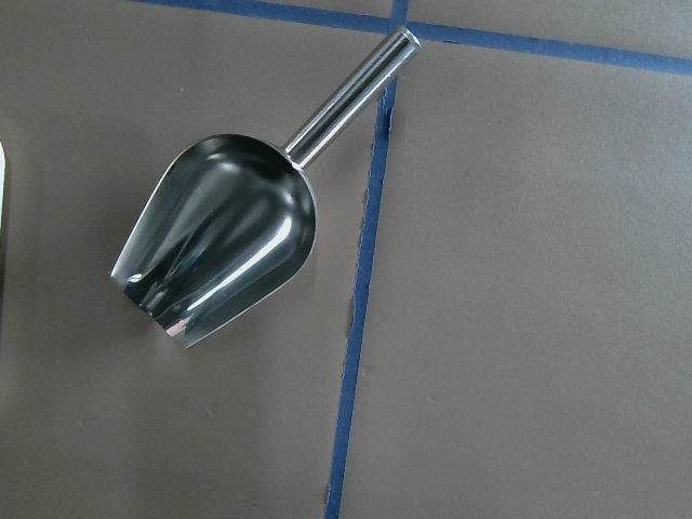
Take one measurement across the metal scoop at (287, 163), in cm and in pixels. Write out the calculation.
Actual size ~ 24.2 cm
Endpoints: (142, 309), (415, 36)
Size in pixels = sqrt((415 - 142)**2 + (309 - 36)**2) = 386 px
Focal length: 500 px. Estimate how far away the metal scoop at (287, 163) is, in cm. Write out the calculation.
Depth = focal length * actual size / size in pixels = 500 * 24.2 / 386 = 31.3 cm
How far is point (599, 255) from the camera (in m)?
0.352
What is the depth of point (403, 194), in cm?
34.6
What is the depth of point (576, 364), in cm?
36.1
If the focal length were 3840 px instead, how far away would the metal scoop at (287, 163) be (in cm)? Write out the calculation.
Depth = focal length * actual size / size in pixels = 3840 * 24.2 / 386 = 240.7 cm
